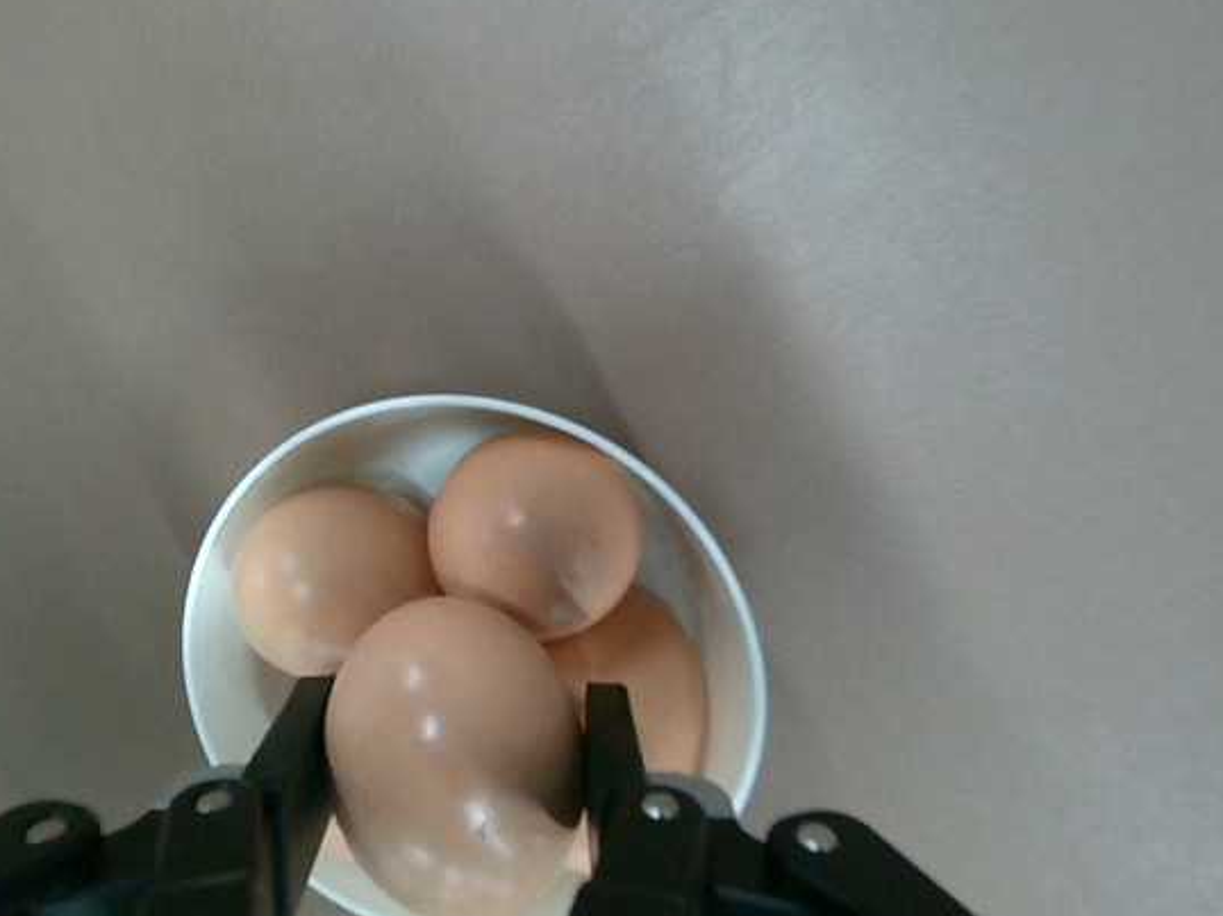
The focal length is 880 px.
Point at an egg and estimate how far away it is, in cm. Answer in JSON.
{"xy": [535, 526], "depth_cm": 15.9}
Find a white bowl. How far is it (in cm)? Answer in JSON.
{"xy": [405, 442], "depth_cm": 18.7}
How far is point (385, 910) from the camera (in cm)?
18.6
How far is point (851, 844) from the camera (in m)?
0.105
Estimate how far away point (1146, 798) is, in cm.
20.2
